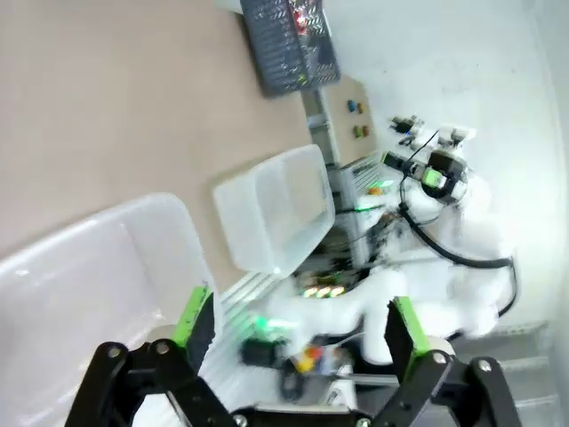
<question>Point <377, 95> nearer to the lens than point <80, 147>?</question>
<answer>No</answer>
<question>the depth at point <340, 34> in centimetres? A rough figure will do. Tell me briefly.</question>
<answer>Around 216 cm.</answer>
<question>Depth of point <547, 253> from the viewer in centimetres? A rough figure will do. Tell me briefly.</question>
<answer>Around 186 cm.</answer>
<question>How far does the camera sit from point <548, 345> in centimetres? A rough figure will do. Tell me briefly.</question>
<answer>Estimated at 196 cm.</answer>
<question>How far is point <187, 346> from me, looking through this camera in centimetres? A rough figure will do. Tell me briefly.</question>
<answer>Somewhere near 10 cm.</answer>
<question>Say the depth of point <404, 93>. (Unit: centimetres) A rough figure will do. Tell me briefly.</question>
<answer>Roughly 209 cm from the viewpoint.</answer>
